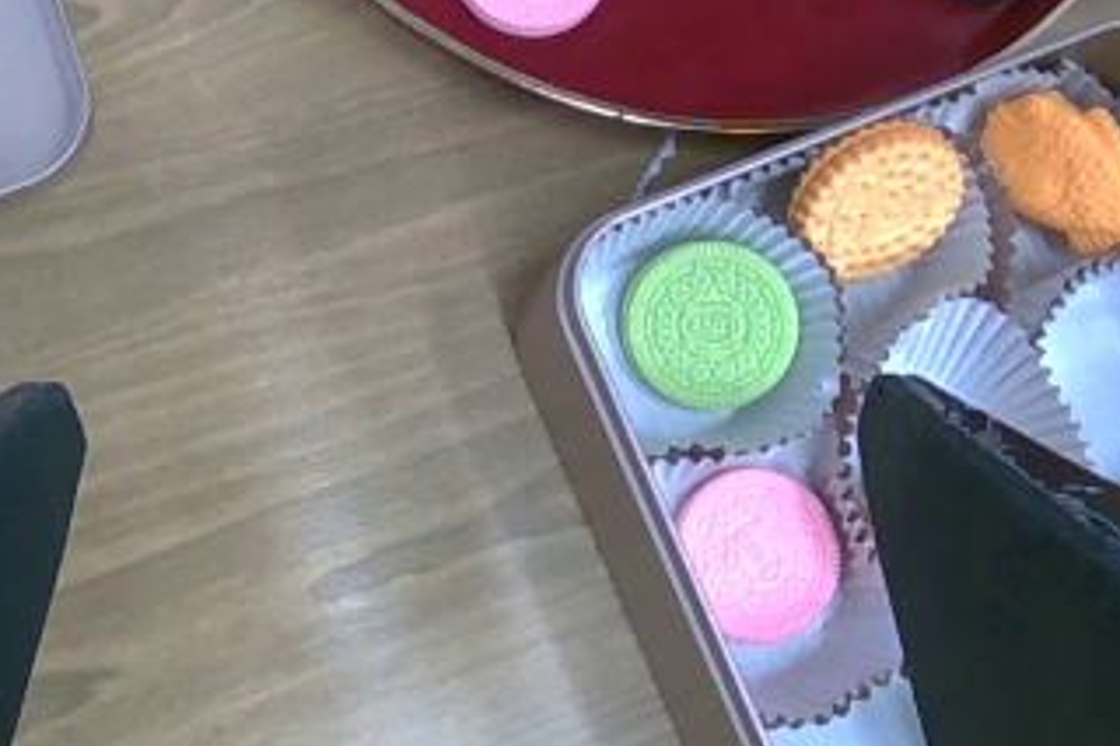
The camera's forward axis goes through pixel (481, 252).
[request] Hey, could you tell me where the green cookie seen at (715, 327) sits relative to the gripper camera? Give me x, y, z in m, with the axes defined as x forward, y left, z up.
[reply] (0.350, -0.060, -0.019)
